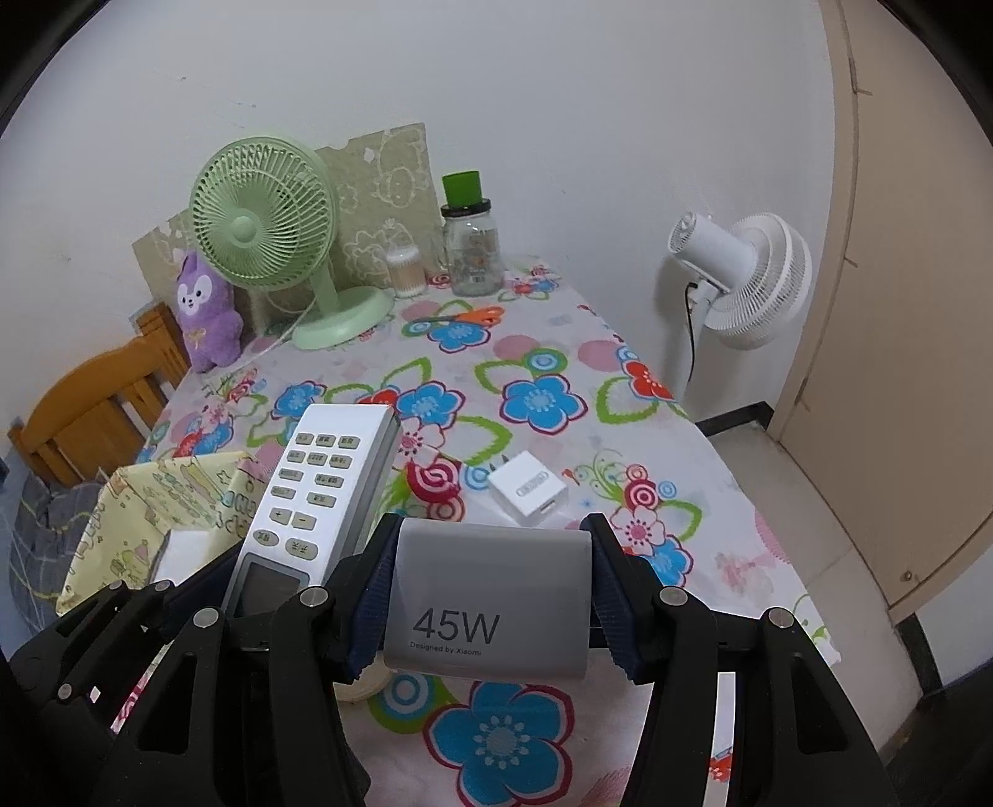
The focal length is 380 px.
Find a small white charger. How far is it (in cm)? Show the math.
Pixel: (525, 488)
Endpoints: (503, 508), (549, 470)
Size in the image = sqrt((549 - 503)^2 + (508 - 470)^2) = 60 px
True size: about 4.2 cm
Depth = focal length * true size / size in the image = 380 * 4.2 / 60 = 26.6 cm
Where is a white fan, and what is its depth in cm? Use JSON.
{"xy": [753, 267], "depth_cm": 52.5}
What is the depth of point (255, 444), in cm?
36.9
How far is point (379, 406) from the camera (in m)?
0.147
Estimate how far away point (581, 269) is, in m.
0.703
